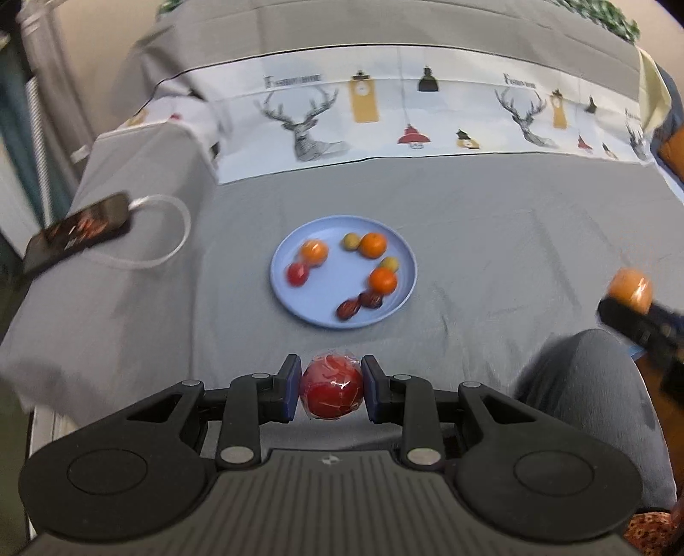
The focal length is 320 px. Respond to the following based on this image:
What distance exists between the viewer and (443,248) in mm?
483

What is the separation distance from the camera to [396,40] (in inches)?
22.69

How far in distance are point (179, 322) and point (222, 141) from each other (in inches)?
18.02

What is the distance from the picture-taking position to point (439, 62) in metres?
0.611

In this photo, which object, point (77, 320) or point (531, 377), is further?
point (531, 377)

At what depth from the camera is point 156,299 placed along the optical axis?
1.052 ft

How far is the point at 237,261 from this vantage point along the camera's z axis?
0.482 meters

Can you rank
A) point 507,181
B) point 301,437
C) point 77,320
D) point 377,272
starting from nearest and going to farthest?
point 77,320 → point 301,437 → point 377,272 → point 507,181

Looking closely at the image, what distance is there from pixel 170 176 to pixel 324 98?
42.4 centimetres

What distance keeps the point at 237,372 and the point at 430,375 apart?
0.237m

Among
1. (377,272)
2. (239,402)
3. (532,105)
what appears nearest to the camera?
(239,402)

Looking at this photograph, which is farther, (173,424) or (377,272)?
(377,272)

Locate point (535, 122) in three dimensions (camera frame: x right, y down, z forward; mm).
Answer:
(587, -471, 699)

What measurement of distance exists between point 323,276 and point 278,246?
0.099 m

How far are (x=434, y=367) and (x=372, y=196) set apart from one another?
33.6 cm

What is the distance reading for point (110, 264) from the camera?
0.284 m

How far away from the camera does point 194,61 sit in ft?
1.726

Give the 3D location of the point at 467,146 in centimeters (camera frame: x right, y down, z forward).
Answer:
(32.4, -33.2, 66.7)

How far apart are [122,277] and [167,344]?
90mm

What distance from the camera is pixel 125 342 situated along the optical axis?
0.834 feet

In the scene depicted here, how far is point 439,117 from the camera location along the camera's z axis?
68.7cm

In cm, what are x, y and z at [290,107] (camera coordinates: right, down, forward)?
(-9.8, -40.6, 64.7)
